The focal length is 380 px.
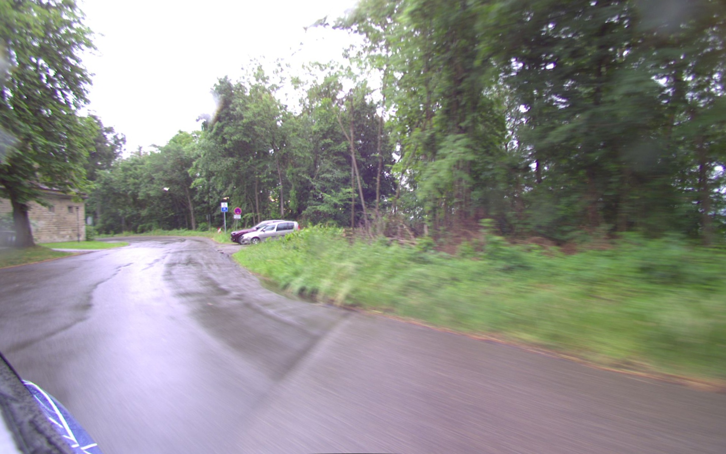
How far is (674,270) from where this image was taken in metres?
5.33

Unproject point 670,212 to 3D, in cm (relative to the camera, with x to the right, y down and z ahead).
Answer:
(723, -30, 870)

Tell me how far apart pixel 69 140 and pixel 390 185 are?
108ft

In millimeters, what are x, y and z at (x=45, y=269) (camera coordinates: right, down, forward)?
(-12604, 1727, 15246)

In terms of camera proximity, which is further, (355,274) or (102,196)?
(102,196)

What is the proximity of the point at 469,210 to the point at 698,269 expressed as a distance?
11600 millimetres

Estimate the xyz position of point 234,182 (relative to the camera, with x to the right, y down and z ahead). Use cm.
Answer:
(-1441, -499, 4429)

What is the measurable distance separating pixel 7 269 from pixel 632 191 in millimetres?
22236

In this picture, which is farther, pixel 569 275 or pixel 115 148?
pixel 115 148

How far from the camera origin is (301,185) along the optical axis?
4706 cm

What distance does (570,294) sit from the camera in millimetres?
5526

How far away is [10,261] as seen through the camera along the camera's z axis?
652 inches

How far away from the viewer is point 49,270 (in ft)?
50.6

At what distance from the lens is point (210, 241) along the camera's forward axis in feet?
128

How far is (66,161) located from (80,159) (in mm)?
973

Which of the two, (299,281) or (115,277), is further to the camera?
(115,277)

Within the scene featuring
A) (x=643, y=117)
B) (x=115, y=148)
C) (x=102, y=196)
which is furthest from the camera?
(x=115, y=148)

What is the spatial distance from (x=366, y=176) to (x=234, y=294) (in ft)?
64.4

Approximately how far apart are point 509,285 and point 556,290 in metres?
0.81

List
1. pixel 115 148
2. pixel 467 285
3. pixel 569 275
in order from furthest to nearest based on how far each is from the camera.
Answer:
pixel 115 148
pixel 467 285
pixel 569 275

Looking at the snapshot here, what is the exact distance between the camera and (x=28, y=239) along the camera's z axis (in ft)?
69.4

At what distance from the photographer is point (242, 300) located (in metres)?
33.1

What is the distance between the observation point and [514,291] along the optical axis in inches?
260
